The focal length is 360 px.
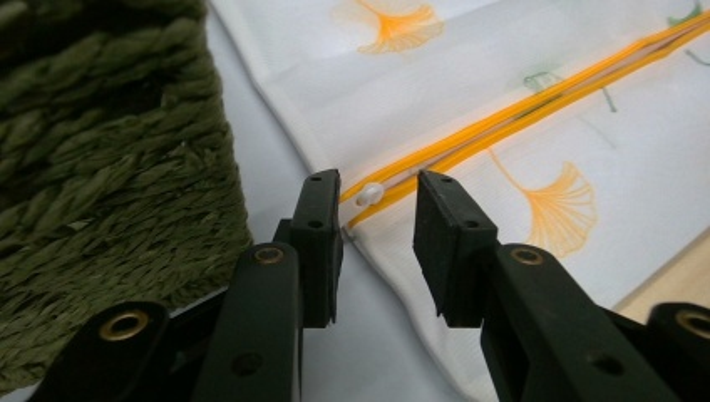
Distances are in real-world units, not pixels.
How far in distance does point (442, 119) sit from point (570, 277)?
0.398 ft

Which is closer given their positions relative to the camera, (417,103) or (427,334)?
(427,334)

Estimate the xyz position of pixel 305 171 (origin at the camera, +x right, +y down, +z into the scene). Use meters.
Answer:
(-0.021, -0.013, 0.157)

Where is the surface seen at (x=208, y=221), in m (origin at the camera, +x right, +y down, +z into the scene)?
(-0.034, 0.005, 0.083)

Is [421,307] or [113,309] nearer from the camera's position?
[113,309]

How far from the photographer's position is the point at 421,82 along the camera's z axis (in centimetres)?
18.4

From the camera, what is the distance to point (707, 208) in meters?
0.180

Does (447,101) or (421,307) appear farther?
(447,101)

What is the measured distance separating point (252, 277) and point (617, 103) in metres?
0.220

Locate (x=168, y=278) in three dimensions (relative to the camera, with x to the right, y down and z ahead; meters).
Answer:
(-0.055, 0.023, 0.107)

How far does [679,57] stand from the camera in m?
0.220

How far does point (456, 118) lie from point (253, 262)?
0.138 metres

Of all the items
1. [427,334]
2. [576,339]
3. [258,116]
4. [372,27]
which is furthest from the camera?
[372,27]

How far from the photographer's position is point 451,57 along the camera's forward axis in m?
0.194

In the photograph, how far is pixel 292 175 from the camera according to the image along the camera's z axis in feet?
0.509

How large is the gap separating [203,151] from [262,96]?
0.117m

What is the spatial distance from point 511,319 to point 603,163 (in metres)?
0.156

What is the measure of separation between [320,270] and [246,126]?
10.1 cm

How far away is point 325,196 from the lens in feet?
0.310

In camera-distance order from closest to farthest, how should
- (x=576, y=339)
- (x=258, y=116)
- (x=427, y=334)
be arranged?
1. (x=576, y=339)
2. (x=427, y=334)
3. (x=258, y=116)

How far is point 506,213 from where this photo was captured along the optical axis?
0.527 ft

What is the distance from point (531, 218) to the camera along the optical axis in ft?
0.530

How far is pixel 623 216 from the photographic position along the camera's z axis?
0.558 ft
